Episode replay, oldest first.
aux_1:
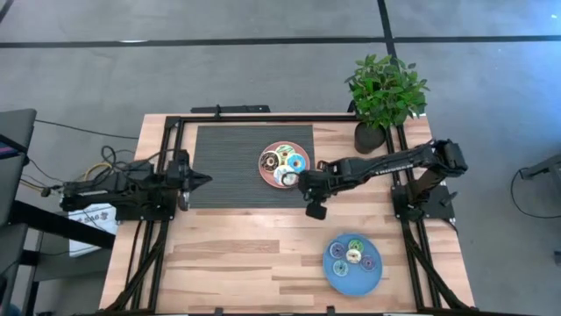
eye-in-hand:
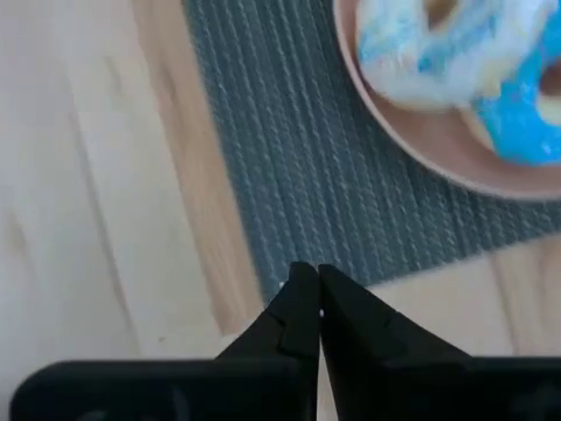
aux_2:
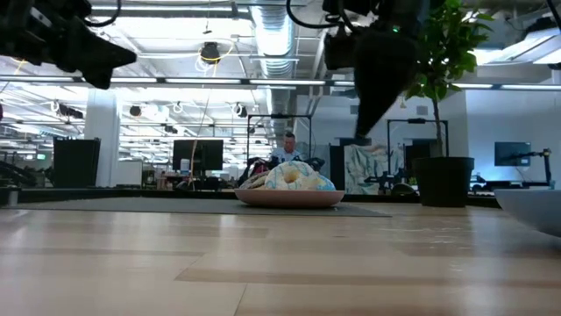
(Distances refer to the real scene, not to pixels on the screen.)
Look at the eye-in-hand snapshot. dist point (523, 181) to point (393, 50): 94 mm
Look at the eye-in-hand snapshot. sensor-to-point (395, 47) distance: 168 mm
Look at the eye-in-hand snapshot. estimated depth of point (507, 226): 212 mm
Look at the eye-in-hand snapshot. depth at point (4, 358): 198 mm
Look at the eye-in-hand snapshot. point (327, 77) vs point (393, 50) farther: point (327, 77)
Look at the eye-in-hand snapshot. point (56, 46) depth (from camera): 201 mm
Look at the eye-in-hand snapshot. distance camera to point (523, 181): 189 mm
